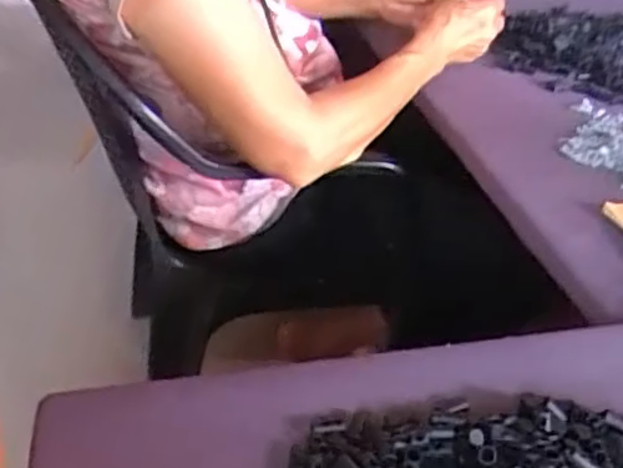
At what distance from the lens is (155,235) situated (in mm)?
862

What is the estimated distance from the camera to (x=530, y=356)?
0.436m

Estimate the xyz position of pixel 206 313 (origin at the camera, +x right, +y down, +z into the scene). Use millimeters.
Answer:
(-139, 107, 974)

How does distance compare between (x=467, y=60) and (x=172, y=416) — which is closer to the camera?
(x=172, y=416)

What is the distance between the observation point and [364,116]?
2.244 ft

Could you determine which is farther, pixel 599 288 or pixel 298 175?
pixel 298 175

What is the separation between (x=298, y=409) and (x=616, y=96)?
0.586 m

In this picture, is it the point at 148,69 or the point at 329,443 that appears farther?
the point at 148,69

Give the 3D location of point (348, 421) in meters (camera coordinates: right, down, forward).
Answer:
(0.020, 0.100, 0.389)

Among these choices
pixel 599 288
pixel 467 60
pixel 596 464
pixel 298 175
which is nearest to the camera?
pixel 596 464

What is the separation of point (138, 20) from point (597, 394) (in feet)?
1.455

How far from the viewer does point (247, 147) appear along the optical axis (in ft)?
2.146

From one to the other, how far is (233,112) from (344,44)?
36.4cm

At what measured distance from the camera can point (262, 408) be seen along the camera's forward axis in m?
0.396

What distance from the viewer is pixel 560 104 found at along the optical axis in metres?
0.801

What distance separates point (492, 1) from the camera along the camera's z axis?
83.9 cm

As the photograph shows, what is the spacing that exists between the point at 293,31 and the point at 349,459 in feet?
1.737

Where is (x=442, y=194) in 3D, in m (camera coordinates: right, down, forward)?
(0.135, -0.040, 0.753)

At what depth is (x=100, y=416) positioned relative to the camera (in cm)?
38.5

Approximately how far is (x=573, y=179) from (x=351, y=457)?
42.1 cm

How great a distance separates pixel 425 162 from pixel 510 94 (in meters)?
0.176

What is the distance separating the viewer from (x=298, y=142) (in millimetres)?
635

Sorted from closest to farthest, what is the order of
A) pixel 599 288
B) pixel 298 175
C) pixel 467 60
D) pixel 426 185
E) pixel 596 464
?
pixel 596 464
pixel 599 288
pixel 298 175
pixel 426 185
pixel 467 60
